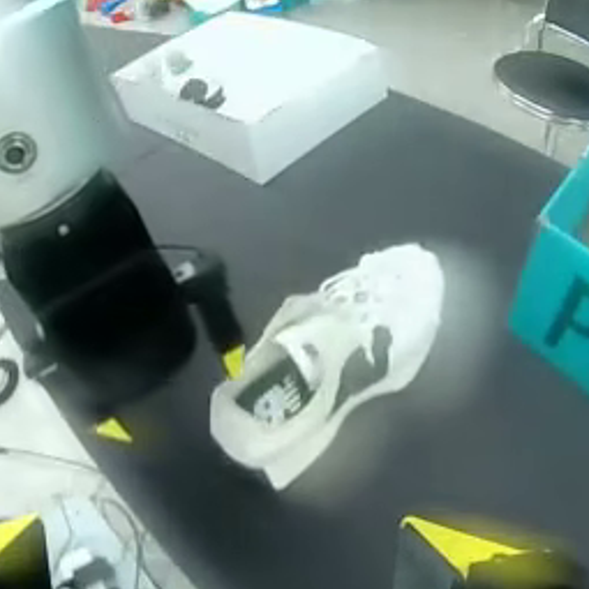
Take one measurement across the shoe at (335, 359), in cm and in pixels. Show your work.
Real size ≈ 12.1 cm
Opposite edges: (285, 300), (370, 401)
Size in pixels = sqrt((370 - 285)^2 + (401 - 300)^2) = 132 px
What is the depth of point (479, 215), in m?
0.53
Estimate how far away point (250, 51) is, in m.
0.76
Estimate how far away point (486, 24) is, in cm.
210.5
